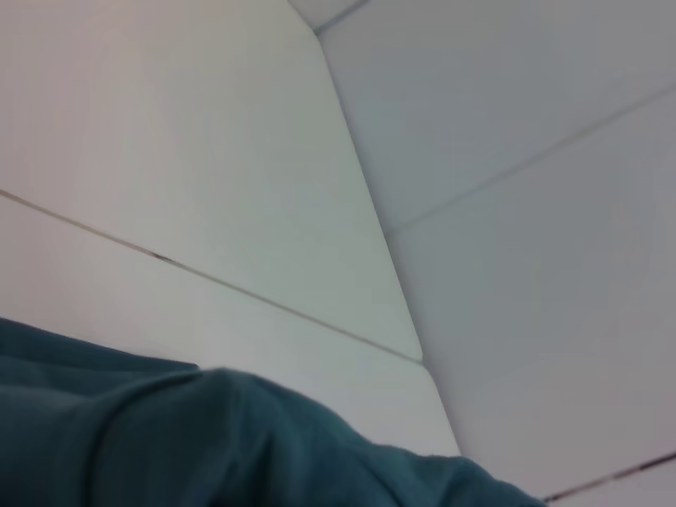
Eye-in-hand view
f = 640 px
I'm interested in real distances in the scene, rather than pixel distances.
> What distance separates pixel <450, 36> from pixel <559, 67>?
~6.5 inches
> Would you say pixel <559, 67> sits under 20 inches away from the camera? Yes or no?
no
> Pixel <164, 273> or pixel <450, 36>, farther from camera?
pixel <450, 36>
